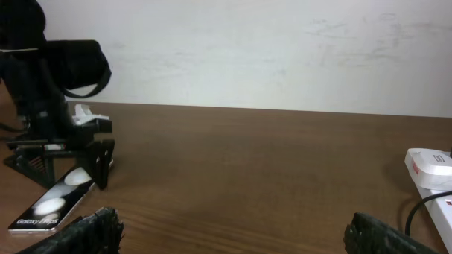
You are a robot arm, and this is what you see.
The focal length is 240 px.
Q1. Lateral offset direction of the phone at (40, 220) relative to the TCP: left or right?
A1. left

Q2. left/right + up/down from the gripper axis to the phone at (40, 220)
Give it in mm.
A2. left: 276 / down: 180

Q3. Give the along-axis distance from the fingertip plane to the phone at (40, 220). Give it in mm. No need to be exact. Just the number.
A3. 182

